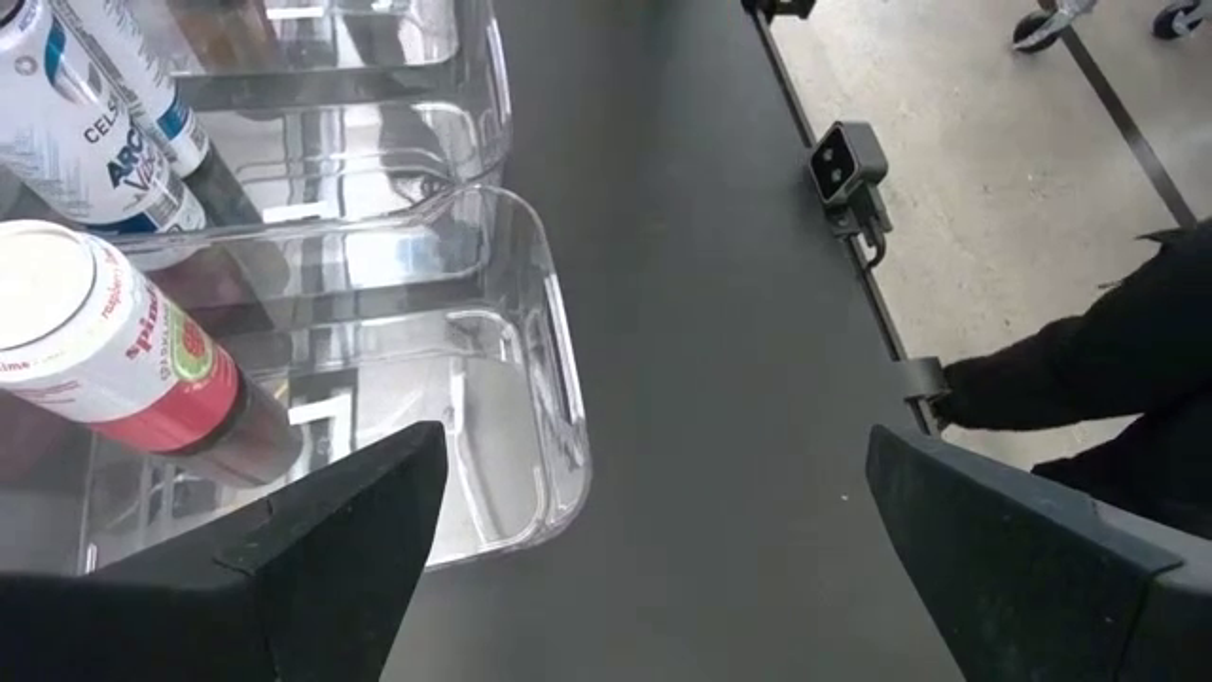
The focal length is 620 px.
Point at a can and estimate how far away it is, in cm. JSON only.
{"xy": [110, 360], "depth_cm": 23.5}
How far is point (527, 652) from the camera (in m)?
0.30
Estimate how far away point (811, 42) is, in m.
1.80
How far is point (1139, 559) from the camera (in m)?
0.06
